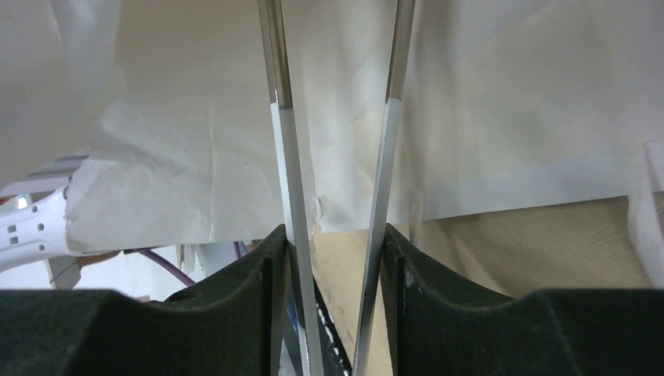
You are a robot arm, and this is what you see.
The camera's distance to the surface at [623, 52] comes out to 8.7 cm.
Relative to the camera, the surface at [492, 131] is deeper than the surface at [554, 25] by 2.4 cm.
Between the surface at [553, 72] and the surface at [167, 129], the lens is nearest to the surface at [553, 72].
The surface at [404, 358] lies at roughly 9.1 cm from the camera.
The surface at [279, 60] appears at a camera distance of 11.1 cm.
